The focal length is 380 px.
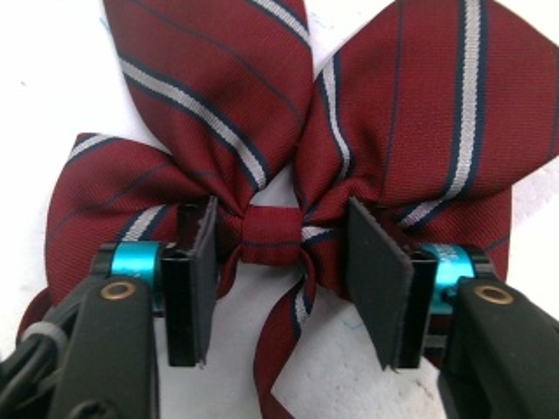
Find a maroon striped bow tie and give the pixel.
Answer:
(400, 114)

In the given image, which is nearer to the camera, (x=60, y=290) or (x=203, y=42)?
(x=60, y=290)

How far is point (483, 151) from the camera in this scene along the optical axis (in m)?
0.092

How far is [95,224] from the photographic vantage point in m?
0.091

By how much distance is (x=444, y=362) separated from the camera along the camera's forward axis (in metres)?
0.073

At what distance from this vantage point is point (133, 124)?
0.117 metres

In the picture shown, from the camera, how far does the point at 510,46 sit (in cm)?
9.6

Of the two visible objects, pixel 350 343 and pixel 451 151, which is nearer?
pixel 451 151

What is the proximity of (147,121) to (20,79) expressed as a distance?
48 mm

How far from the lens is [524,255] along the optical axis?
119 mm

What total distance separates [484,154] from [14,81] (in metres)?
0.140

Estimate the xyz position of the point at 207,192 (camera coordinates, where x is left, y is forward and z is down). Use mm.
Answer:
(18, 92, -4)

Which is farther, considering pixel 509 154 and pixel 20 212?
pixel 20 212

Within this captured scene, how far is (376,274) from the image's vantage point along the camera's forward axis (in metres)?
0.079

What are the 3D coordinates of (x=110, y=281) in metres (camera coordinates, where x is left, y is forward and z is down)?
(0.031, 0.067, 0.013)

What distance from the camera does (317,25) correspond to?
0.404ft

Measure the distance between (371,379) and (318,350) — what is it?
0.68 inches

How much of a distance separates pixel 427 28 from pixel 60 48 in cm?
11.1
